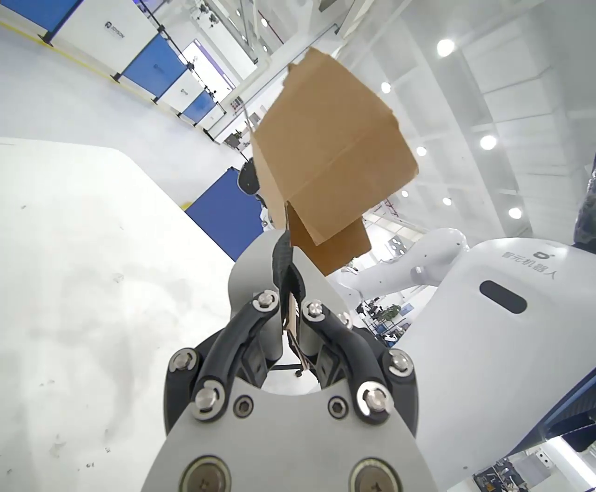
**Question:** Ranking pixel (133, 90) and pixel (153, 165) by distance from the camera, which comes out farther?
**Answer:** Pixel (133, 90).

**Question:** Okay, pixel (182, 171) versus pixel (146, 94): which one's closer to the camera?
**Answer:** Pixel (182, 171).

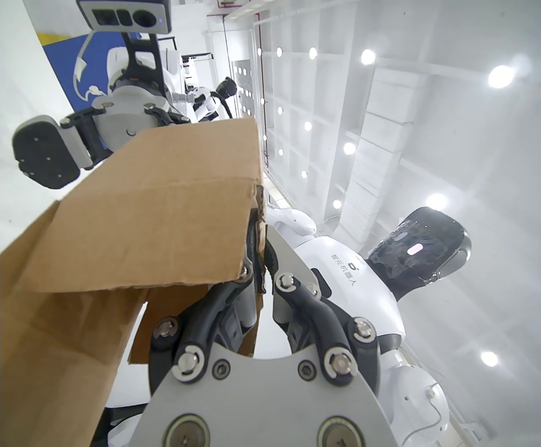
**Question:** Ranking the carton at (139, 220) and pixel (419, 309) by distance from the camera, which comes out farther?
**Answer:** Pixel (419, 309).

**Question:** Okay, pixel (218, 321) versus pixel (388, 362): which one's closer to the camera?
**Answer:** Pixel (218, 321).

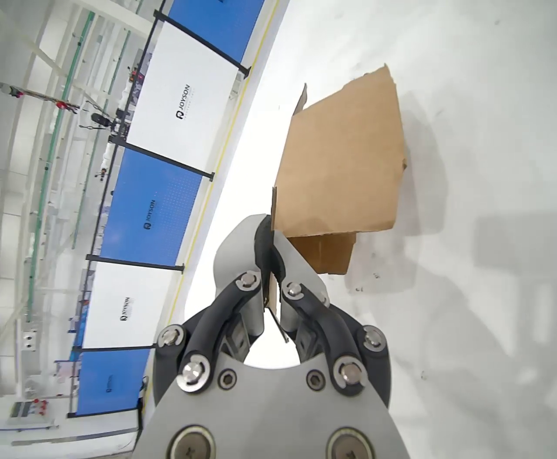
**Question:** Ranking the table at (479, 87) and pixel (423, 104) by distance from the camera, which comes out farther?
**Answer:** Pixel (423, 104).

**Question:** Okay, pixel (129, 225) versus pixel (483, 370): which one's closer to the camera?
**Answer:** Pixel (483, 370).

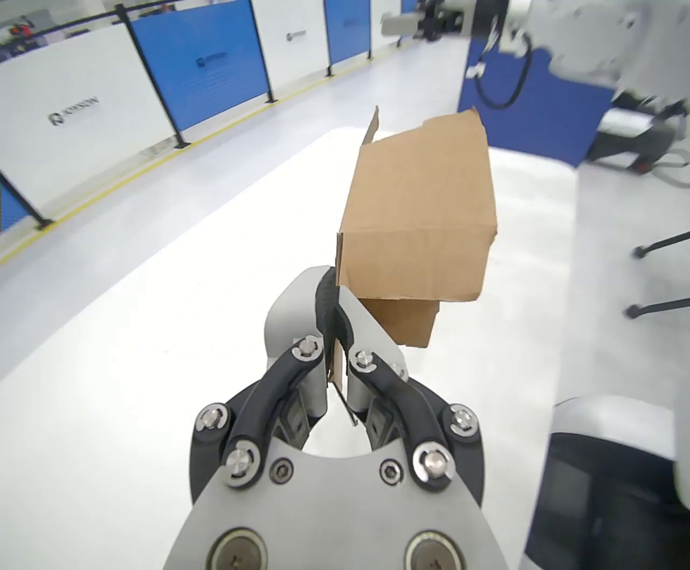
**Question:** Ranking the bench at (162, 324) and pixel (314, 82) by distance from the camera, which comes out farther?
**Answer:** Pixel (314, 82).

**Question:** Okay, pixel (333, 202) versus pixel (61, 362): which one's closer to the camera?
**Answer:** Pixel (61, 362).

